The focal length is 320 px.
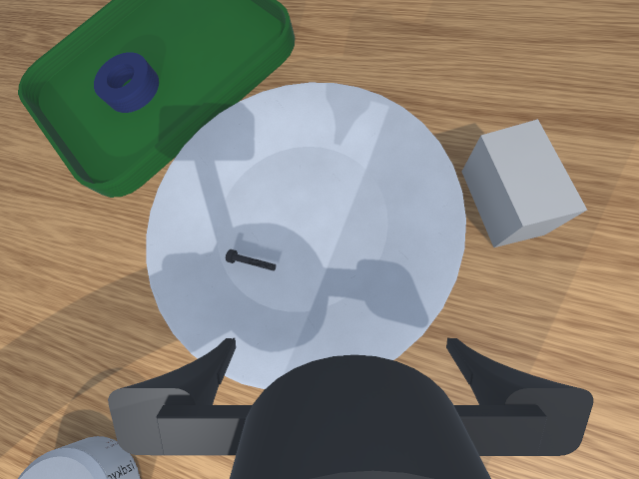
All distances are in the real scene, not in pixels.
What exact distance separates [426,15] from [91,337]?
0.440 metres

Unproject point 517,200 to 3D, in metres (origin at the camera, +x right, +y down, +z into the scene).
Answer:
(0.126, -0.025, 0.201)

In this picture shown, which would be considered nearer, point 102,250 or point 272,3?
point 102,250

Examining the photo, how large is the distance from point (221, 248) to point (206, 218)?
33mm

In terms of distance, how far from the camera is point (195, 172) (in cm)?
29.0

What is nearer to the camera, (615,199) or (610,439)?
(610,439)

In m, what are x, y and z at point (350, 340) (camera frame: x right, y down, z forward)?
(0.023, 0.073, 0.227)

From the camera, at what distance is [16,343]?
0.287 m

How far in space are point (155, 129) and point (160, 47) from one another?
0.368 ft

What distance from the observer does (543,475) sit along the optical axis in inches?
7.83

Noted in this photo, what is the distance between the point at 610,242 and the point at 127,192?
41.2 centimetres

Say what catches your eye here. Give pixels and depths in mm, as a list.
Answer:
- block (520, 185): 203 mm
- tray (183, 68): 348 mm
- plate (313, 217): 271 mm
- bolt (248, 260): 260 mm

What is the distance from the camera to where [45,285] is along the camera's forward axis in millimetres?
300

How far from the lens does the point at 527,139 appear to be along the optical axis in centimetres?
21.1

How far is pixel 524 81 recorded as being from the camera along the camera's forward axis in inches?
11.01

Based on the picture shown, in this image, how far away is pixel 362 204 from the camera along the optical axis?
0.267 meters

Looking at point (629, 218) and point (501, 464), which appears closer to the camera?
point (501, 464)

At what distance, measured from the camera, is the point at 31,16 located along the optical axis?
427mm
